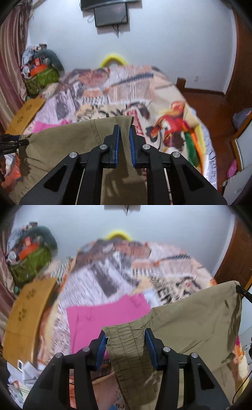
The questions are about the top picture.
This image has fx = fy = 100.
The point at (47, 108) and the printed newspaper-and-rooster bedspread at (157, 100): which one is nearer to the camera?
The printed newspaper-and-rooster bedspread at (157, 100).

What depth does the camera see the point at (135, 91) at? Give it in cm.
40.0 cm.

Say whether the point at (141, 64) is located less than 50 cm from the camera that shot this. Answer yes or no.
No.

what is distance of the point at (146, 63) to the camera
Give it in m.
1.176 m.

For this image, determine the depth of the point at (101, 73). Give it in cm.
54.2 cm.

